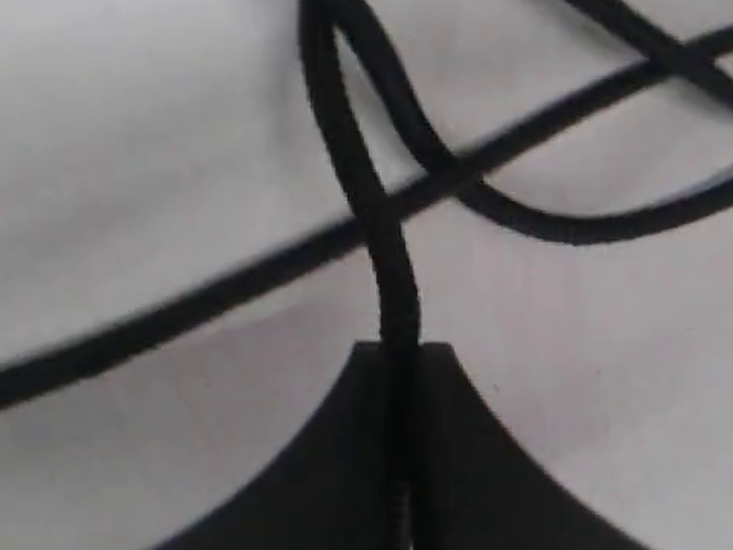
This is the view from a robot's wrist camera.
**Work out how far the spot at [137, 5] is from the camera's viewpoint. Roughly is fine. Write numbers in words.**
One hundred forty millimetres

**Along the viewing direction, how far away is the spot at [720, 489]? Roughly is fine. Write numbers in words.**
Two hundred twenty-five millimetres

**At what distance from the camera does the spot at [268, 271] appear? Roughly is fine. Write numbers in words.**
One hundred sixty millimetres

